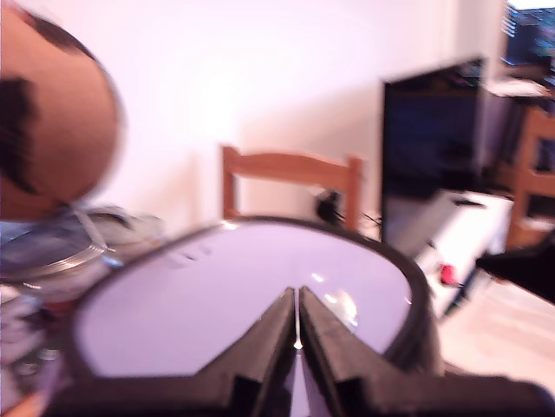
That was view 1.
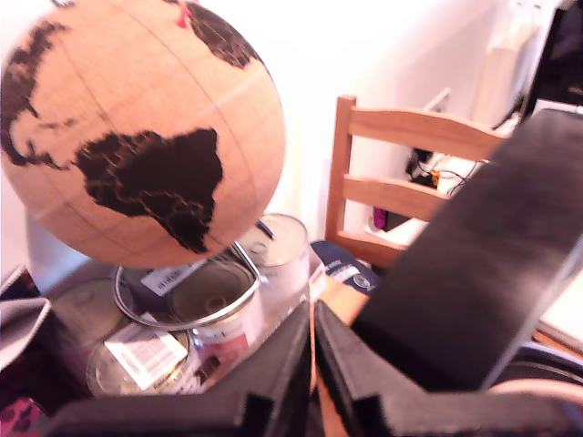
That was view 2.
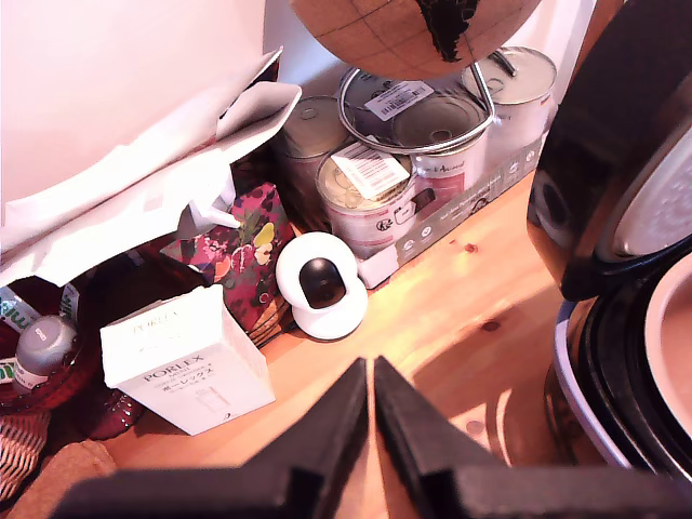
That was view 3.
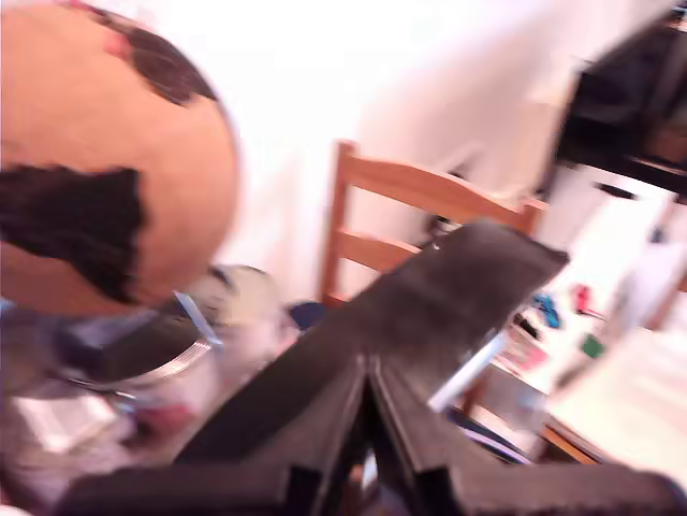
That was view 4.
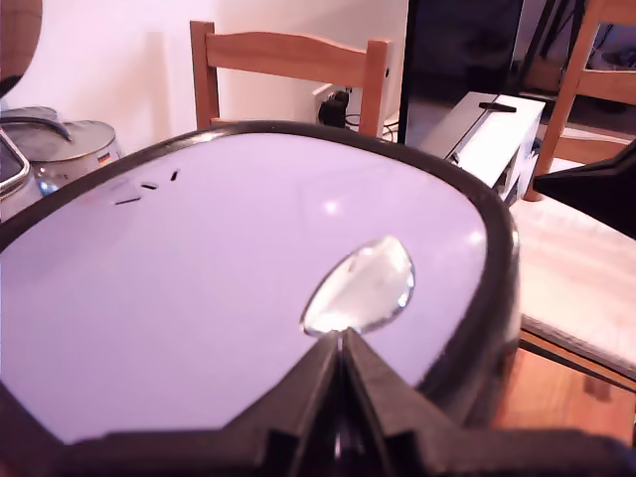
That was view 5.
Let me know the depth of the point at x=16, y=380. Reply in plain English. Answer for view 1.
Somewhere near 43.4 cm.
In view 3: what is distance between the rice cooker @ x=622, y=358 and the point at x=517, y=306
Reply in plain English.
Approximately 25.4 cm.
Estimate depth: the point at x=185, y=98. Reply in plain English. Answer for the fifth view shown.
Depth: 82.4 cm.
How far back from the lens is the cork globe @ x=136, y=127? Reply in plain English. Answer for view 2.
Looks like 28.1 cm.
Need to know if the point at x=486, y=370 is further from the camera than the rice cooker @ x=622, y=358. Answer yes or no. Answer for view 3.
Yes.
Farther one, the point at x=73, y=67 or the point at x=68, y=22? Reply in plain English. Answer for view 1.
The point at x=68, y=22 sits farther back.
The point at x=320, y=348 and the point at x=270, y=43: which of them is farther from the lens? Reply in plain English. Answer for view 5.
The point at x=270, y=43, by depth.
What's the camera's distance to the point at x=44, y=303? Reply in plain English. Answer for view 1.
It's roughly 46.8 cm from the lens.
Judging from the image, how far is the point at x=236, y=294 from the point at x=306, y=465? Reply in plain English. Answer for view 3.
Estimated: 40.2 cm.
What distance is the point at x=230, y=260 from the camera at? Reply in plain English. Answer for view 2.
That's 50.4 cm.
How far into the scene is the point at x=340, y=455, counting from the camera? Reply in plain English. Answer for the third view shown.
Depth: 8.5 cm.
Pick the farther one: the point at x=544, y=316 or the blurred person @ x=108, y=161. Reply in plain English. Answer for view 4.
The point at x=544, y=316, I'd say.
